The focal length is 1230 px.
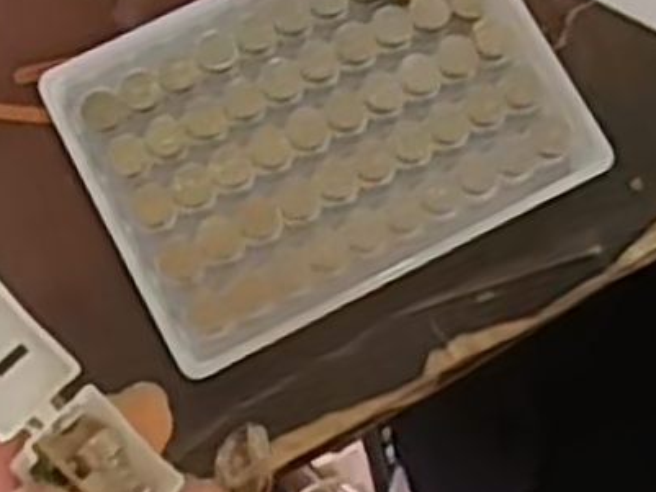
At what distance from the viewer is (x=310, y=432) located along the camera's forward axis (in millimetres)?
323

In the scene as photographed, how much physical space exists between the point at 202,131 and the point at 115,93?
2.5 centimetres

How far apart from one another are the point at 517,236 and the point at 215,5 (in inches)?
4.15

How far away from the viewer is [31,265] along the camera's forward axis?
0.323 meters

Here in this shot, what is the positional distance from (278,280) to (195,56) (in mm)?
67

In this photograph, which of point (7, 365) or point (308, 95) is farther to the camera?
point (308, 95)

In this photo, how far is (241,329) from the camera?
0.323 m

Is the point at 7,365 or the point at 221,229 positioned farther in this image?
the point at 221,229

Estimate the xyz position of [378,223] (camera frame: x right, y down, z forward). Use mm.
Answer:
(14, -6, 331)

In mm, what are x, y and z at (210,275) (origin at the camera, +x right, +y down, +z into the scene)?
(-31, 8, 326)

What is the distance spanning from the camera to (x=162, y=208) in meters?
0.330

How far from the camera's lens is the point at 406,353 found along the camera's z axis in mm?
327

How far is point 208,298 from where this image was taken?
0.323 metres

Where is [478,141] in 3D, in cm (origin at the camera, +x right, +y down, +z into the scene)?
(4.1, -2.9, 33.6)

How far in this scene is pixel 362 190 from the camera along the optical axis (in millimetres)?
333

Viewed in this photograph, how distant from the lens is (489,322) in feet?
1.085

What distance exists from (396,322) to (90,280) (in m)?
0.082

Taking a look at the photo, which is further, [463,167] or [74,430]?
[463,167]

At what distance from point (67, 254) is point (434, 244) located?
0.098 m

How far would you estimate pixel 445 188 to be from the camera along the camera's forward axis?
0.333m
